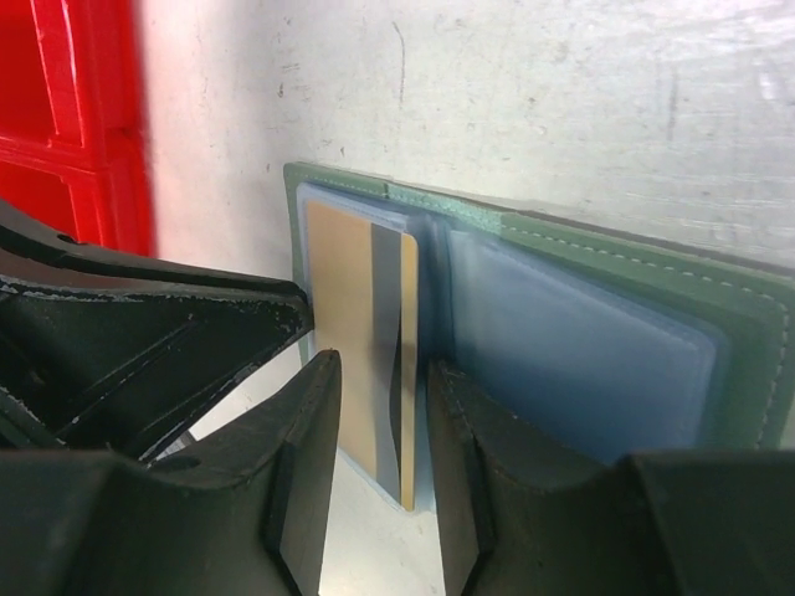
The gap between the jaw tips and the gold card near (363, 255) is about 0.031 metres.
